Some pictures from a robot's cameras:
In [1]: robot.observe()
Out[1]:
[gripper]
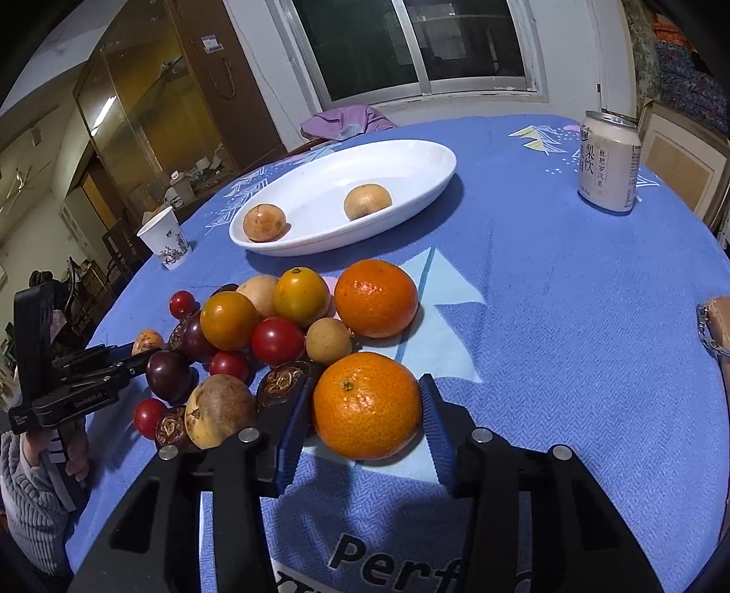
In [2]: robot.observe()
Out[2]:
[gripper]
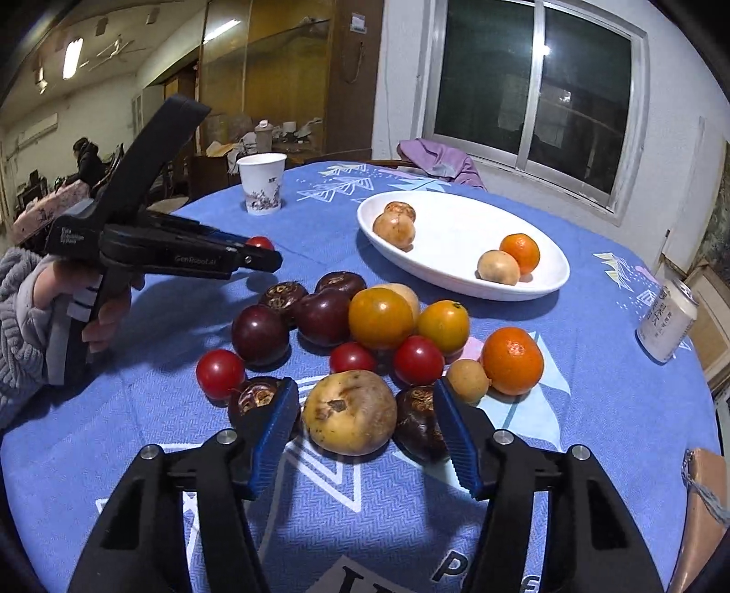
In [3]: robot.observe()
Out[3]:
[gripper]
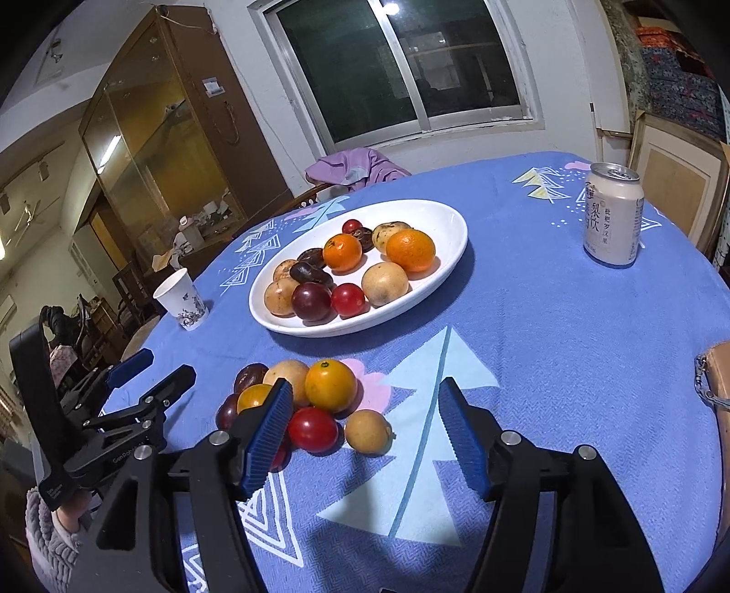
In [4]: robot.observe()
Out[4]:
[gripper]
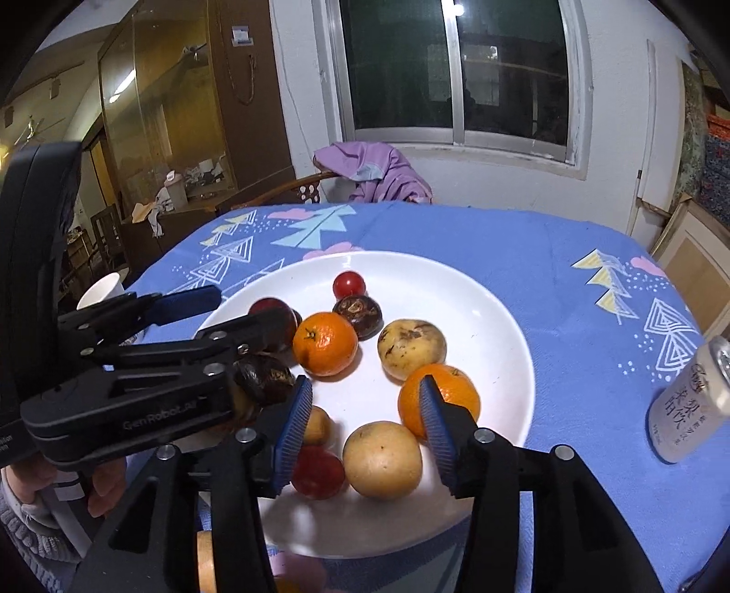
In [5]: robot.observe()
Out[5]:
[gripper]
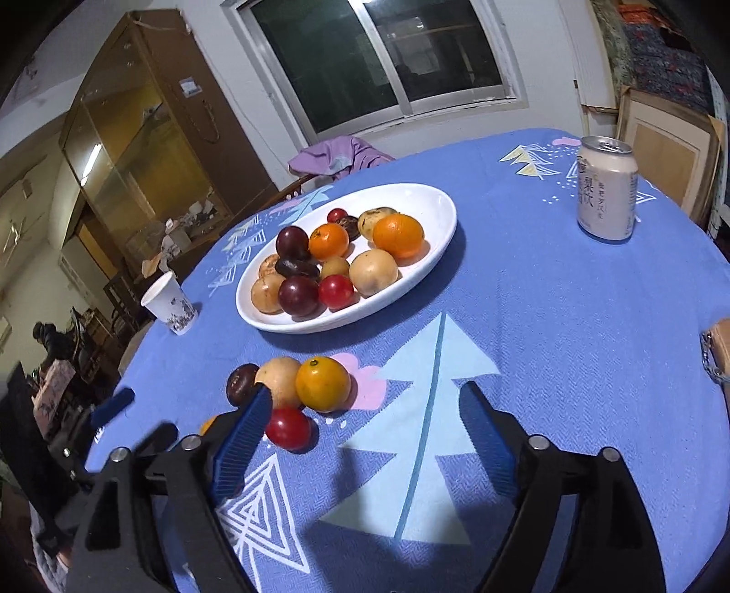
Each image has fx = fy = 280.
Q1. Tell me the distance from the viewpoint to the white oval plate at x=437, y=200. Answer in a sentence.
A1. The white oval plate at x=437, y=200 appears at a camera distance of 28.7 cm.

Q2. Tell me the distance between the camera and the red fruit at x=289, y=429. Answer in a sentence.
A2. The image puts the red fruit at x=289, y=429 at a depth of 16.2 cm.

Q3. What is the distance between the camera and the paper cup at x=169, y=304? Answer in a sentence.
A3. The z-distance from the camera to the paper cup at x=169, y=304 is 34.3 cm.

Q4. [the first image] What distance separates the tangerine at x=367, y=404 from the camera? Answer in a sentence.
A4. The estimated depth of the tangerine at x=367, y=404 from the camera is 9.7 cm.

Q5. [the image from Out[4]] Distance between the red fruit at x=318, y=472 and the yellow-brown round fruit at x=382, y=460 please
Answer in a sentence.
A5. The vector from the red fruit at x=318, y=472 to the yellow-brown round fruit at x=382, y=460 has a length of 3.2 cm.

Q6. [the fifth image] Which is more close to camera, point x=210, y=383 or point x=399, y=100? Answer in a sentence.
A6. Checking point x=210, y=383 against point x=399, y=100, the one with less depth is point x=210, y=383.

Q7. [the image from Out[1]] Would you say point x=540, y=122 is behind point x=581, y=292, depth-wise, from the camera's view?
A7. yes

